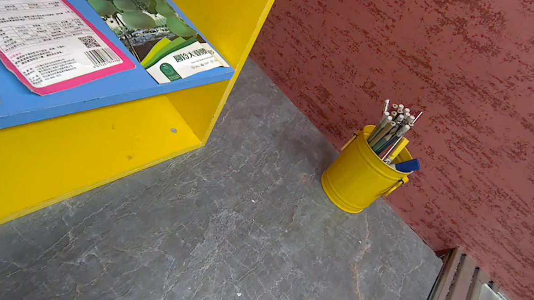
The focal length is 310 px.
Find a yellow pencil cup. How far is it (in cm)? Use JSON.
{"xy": [360, 178], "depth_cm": 49.7}
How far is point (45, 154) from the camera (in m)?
0.38
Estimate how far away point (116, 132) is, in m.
0.44
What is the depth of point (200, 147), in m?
0.50
